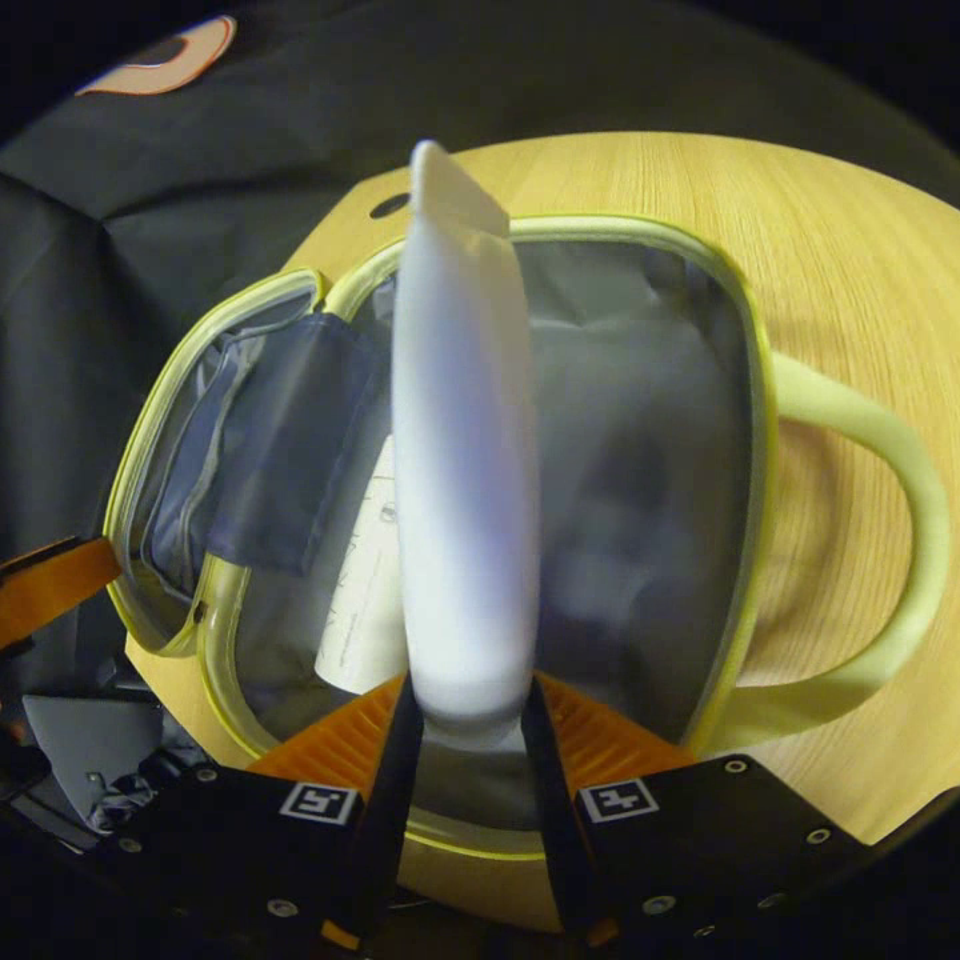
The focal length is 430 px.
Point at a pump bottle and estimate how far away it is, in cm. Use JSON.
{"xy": [363, 586], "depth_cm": 17.8}
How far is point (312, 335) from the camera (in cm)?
20.6
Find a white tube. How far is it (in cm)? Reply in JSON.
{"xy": [466, 468], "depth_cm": 8.7}
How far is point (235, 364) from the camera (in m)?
0.319
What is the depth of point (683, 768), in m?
0.065
